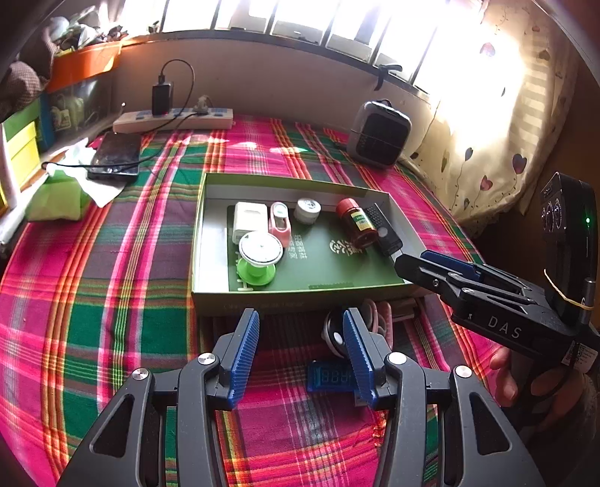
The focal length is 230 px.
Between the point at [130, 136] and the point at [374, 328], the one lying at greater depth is the point at [130, 136].
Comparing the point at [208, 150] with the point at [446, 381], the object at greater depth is the point at [208, 150].
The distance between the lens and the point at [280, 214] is 225 mm.
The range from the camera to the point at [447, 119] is 506 mm.
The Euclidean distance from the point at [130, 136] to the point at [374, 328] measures 453 mm.
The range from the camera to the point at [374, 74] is 453 mm.
